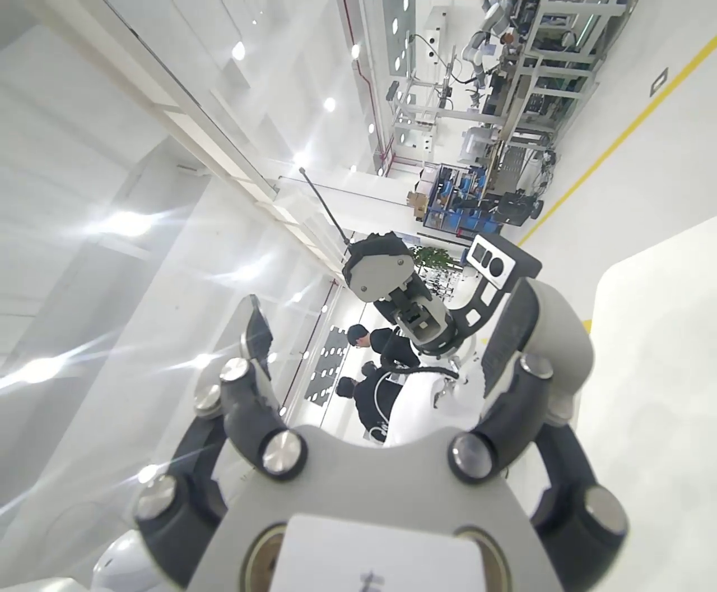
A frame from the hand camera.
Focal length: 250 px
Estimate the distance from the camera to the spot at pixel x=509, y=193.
That's 11.4 feet.

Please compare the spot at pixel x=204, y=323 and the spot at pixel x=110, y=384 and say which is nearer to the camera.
Going with the spot at pixel x=110, y=384.

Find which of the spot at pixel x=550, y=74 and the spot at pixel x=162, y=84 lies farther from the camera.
The farther one is the spot at pixel x=162, y=84.

